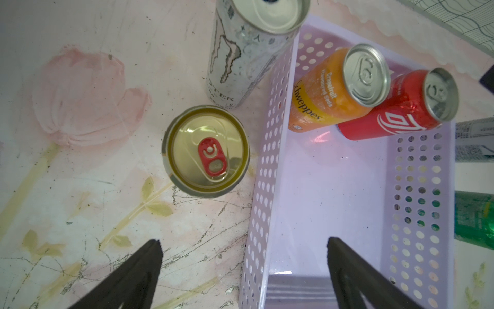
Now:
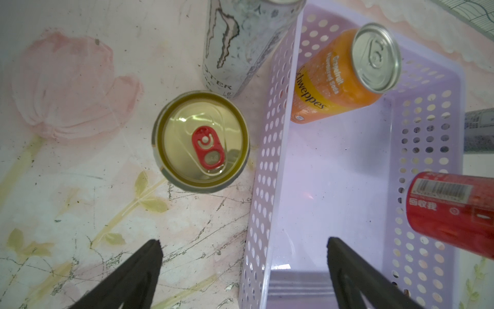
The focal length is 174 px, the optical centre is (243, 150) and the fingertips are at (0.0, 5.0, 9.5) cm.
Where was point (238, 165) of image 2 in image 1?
[239, 172]
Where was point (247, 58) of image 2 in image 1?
[248, 75]
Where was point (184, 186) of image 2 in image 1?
[190, 191]
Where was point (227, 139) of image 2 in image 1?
[229, 148]
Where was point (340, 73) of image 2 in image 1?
[333, 88]
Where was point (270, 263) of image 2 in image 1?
[269, 266]
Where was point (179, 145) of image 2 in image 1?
[186, 154]
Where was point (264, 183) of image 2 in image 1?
[263, 189]
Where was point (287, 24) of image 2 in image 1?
[283, 48]
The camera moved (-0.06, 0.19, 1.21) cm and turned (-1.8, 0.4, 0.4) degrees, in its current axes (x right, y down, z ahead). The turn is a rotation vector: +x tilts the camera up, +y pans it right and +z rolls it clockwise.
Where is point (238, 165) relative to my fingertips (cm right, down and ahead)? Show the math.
Match in image 1: (239, 172)
Lens distortion: small
Without the rotation = (239, 172) rotated by (1.8, -0.4, -0.4) degrees = (238, 167)
Shift in y = 167 − 165 = 2 px, too small to triangulate
Depth ≈ 10.9 cm
Right of the camera = (x − centre x) × depth ÷ focal length = (238 − 243) × 10.9 ÷ 174 = -0.3 cm
Down from the camera = (y − centre y) × depth ÷ focal length = (165 − 150) × 10.9 ÷ 174 = 0.9 cm
Offset = (right, down, depth) − fingertips = (-0.3, 0.9, 10.9) − (0.0, 5.0, 9.5) = (-0.3, -4.1, 1.4) cm
If I closed now, would that point be between the fingertips? no
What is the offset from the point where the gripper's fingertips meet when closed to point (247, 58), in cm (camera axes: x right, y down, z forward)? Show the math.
Match in image 1: (248, 75)
Lens distortion: small
Without the rotation = (248, 75) rotated by (1.8, -0.4, -0.4) degrees = (246, 68)
Shift in y = 68 − 58 = 10 px
Pixels from centre = 68 − 150 = -82 px
Depth = (focal length × move down − pixels from centre × move ahead) ÷ shift = (174 × 0.19 − (-82) × 1.21) ÷ 10 = (33.06 − (-99.22)) ÷ 10 = 132.28 ÷ 10 = 13.2 cm
Right of the camera ≈ 0.3 cm
Down from the camera ≈ -6.6 cm
Offset = (right, down, depth) − fingertips = (0.3, -6.6, 13.2) − (0.0, 5.0, 9.5) = (0.3, -11.6, 3.7) cm
If I closed now, would that point be between the fingertips? no
